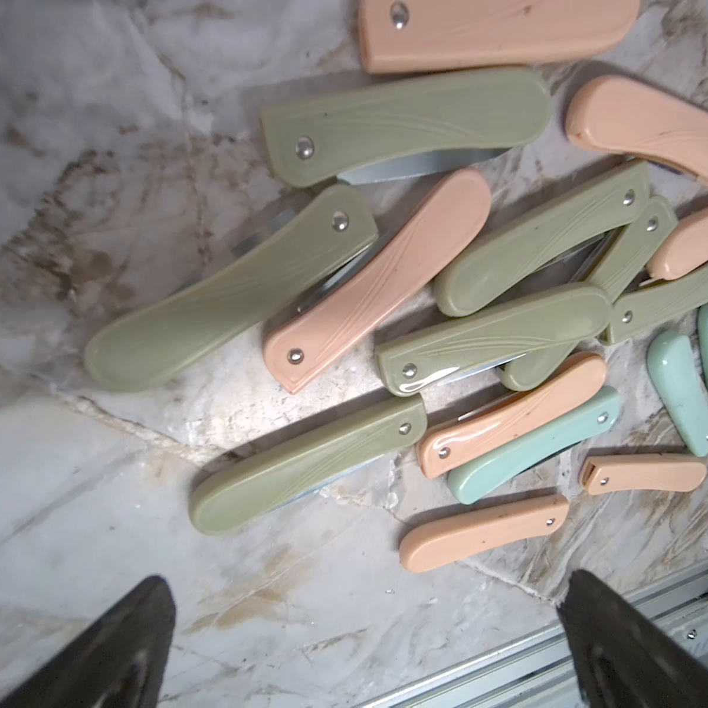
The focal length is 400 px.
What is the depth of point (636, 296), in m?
0.182
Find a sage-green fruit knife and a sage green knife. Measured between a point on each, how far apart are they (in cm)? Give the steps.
Sage-green fruit knife: pixel (294, 468), depth ≈ 15.2 cm
Sage green knife: pixel (459, 347), depth ≈ 15.5 cm
Difference across the image ≈ 7.7 cm
Depth difference = 15.5 - 15.2 = 0.3 cm
Distance = √(difference across the image² + depth difference²) = √(7.7² + 0.3²) = 7.7 cm
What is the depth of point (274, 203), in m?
0.128
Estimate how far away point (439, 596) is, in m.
0.223
